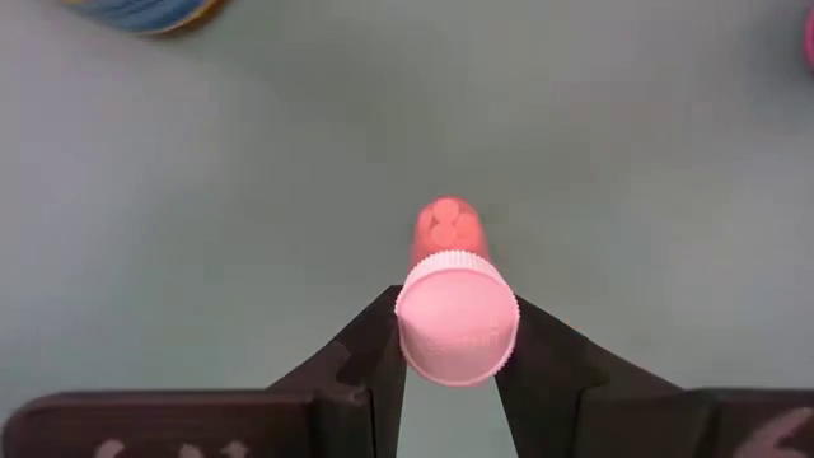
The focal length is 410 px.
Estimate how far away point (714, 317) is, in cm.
16.0
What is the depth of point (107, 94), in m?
0.15
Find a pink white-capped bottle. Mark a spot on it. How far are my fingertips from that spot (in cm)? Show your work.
Where the fingertips would meet: pixel (448, 305), depth ≈ 11.0 cm
Pink white-capped bottle: pixel (455, 303), depth ≈ 7.8 cm
Forward = object depth - fingertip depth = 7.8 - 11.0 = -3.2 cm
Right of the fingertips ≈ -0.2 cm
Down from the fingertips ≈ -0.6 cm
Total distance = √(forward² + right² + down²) = √((-3.2)² + (-0.2)² + (-0.6)²) = 3.3 cm
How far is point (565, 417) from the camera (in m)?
0.06
